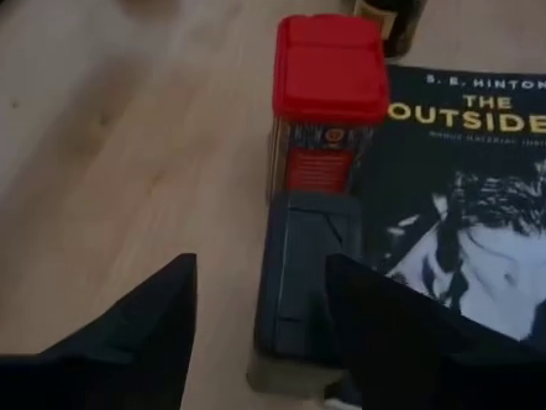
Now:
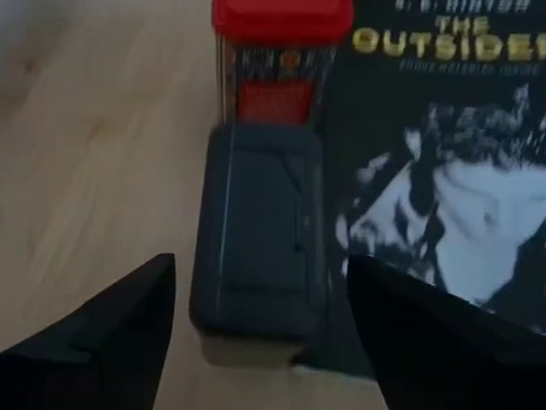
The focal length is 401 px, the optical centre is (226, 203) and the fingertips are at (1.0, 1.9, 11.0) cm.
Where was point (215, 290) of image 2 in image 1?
[274, 321]
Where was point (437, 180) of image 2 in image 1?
[462, 241]
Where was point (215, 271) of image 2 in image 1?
[272, 306]
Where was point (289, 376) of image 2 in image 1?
[323, 406]
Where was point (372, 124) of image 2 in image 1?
[403, 187]
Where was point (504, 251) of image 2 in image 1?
[523, 308]
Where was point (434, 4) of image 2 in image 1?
[461, 82]
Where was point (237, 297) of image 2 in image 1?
[290, 328]
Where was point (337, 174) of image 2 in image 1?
[371, 231]
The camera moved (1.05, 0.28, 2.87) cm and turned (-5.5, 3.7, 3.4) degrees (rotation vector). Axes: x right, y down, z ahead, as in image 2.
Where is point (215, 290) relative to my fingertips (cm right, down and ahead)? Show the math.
In image 1: (274, 321)
Lens distortion: small
Without the rotation = (274, 321) rotated by (5.5, -3.7, -3.4) degrees = (253, 277)
Parallax in x = 253 - 215 = 38 px
Pixels from centre = 253 - 226 = 27 px
Depth = (focal length * move right - pixels from centre * move ahead) / parallax = (401 * 1.05 - 27 * 2.87) / 38 = (421.05 - 77.49) / 38 = 343.56 / 38 = 9.0 cm
Right of the camera = (x - centre x) * depth / focal length = (215 - 226) * 9.0 / 401 = -0.2 cm
Down from the camera = (y - centre y) * depth / focal length = (290 - 203) * 9.0 / 401 = 2.0 cm
From the fingertips = (right, down, depth) - fingertips = (-0.2, 2.0, 9.0) - (1.0, 1.9, 11.0) = (-1.2, 0.1, -2.0) cm
Between the fingers? yes
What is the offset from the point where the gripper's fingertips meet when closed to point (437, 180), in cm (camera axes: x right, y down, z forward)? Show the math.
In image 1: (462, 241)
Lens distortion: small
Without the rotation = (462, 241) rotated by (5.5, -3.7, -3.4) degrees = (428, 189)
Parallax in x = 428 - 437 = -9 px, too small to triangulate
Depth by eye ~ 17.5 cm
Right of the camera = (x - centre x) * depth / focal length = (437 - 226) * 17.5 / 401 = 9.2 cm
Down from the camera = (y - centre y) * depth / focal length = (180 - 203) * 17.5 / 401 = -1.0 cm
From the fingertips = (right, down, depth) - fingertips = (9.2, -1.0, 17.5) - (1.0, 1.9, 11.0) = (8.2, -2.9, 6.5) cm
Between the fingers? no
